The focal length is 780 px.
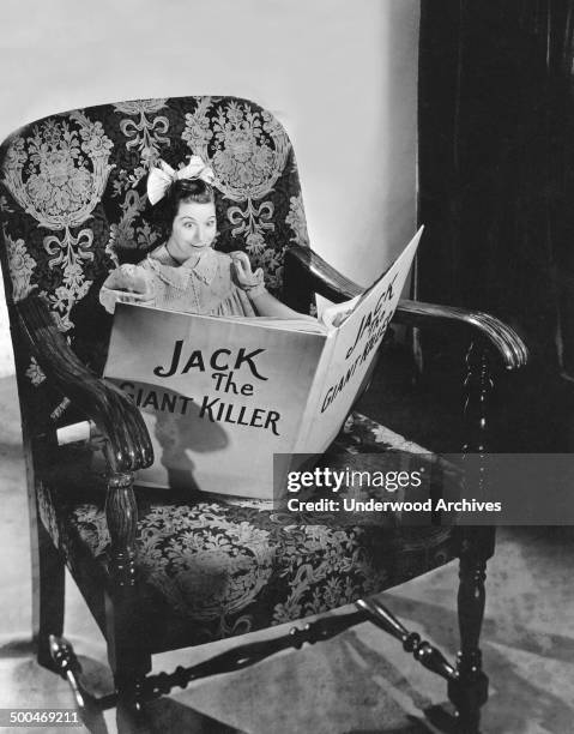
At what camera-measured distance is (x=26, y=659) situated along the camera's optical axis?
1.22 meters

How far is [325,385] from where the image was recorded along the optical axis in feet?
3.01

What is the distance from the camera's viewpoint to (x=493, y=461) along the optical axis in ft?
3.67

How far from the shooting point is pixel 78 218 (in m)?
1.10

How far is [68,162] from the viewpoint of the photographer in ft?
3.58

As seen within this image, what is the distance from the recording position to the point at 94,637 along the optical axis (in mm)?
1262

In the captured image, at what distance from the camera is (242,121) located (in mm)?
1209

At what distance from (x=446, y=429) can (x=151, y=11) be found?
1.15 metres

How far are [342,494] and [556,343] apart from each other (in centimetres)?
82

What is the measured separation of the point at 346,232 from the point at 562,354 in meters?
0.65

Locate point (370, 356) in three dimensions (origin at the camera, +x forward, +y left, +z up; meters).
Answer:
(1.04, -0.11, 0.01)

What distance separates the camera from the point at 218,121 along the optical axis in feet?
3.91

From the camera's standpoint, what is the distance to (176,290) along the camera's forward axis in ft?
3.56

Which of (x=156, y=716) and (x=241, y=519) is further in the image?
(x=156, y=716)

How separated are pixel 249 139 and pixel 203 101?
0.09m

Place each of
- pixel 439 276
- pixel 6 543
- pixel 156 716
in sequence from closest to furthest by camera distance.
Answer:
pixel 156 716, pixel 6 543, pixel 439 276

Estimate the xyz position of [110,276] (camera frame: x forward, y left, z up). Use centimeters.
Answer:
(110, 25, 13)

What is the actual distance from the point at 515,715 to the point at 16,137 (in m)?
1.09

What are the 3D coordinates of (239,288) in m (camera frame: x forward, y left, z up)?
(1.16, 0.07, 0.12)

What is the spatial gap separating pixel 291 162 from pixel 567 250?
2.06 ft

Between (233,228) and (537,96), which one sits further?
(537,96)

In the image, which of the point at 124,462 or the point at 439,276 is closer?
the point at 124,462

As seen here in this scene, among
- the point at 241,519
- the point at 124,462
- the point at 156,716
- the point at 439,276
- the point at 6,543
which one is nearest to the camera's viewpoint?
the point at 124,462
